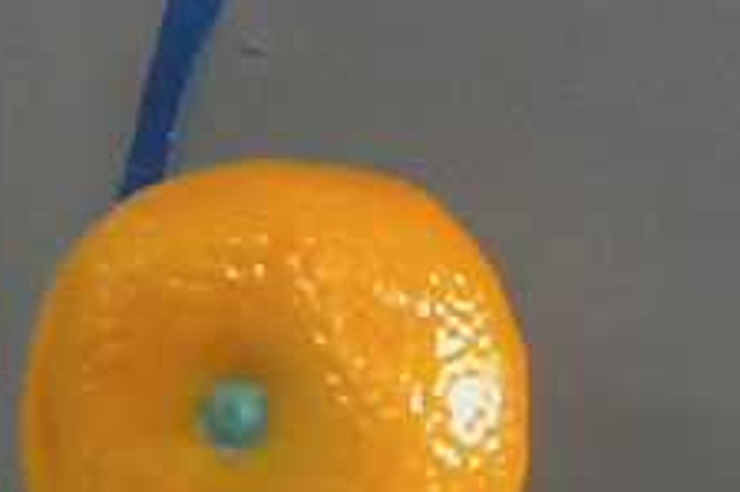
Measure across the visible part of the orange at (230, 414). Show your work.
Actual size ≈ 7.0 cm
Endpoints: (24, 414), (526, 414)
Size in pixels = 526 - 24 = 502 px
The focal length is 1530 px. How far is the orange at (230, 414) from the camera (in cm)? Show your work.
Depth = focal length · actual size / size in pixels = 1530 · 7.0 / 502 = 21.3 cm
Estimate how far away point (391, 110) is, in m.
0.26
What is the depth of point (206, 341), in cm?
20.1
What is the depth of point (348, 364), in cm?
20.1
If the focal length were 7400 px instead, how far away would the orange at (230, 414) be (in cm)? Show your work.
Depth = focal length · actual size / size in pixels = 7400 · 7.0 / 502 = 103.2 cm
